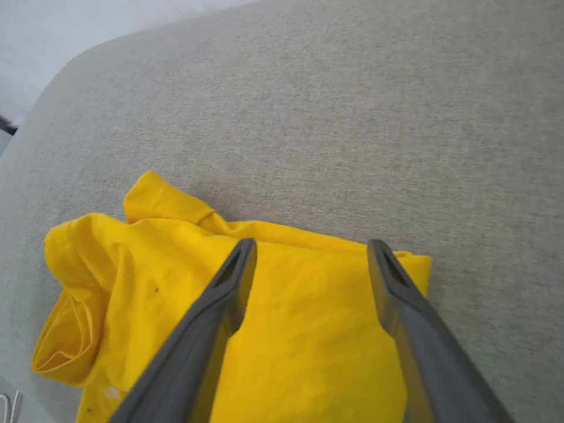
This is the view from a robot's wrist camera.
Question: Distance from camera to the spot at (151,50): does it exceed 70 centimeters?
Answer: no

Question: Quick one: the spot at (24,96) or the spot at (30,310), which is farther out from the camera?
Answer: spot at (24,96)

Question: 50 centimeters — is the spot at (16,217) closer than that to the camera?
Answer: yes

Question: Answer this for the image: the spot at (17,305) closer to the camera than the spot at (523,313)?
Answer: no

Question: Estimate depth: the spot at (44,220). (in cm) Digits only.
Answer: 31.1

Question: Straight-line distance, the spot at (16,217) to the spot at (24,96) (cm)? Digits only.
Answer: 109.7

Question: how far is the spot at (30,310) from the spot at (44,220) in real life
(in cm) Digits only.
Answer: 8.9

